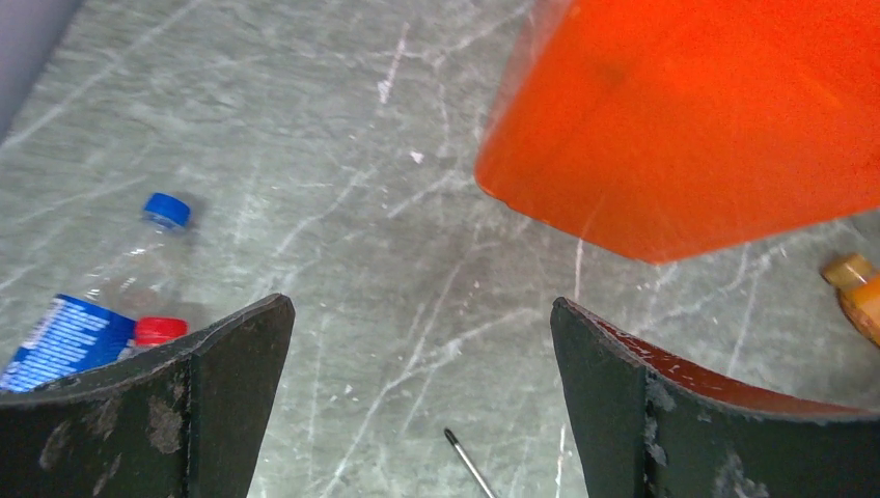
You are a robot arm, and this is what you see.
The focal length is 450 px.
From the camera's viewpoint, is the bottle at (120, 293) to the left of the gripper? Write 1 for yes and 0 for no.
1

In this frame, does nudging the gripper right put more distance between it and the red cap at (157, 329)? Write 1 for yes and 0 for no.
1

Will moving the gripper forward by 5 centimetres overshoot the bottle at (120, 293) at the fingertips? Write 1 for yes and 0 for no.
0

